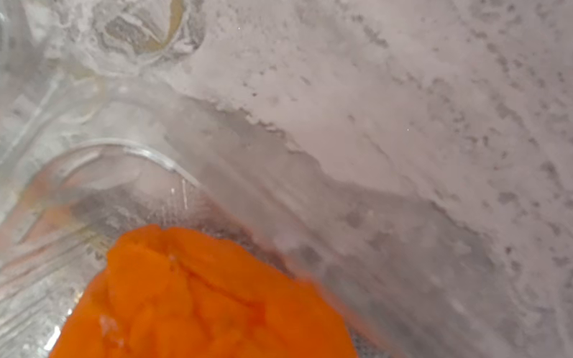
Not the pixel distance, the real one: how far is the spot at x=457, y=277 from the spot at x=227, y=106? 6.6 centimeters
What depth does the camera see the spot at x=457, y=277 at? 12.7 centimeters
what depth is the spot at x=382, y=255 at 12.6 centimeters
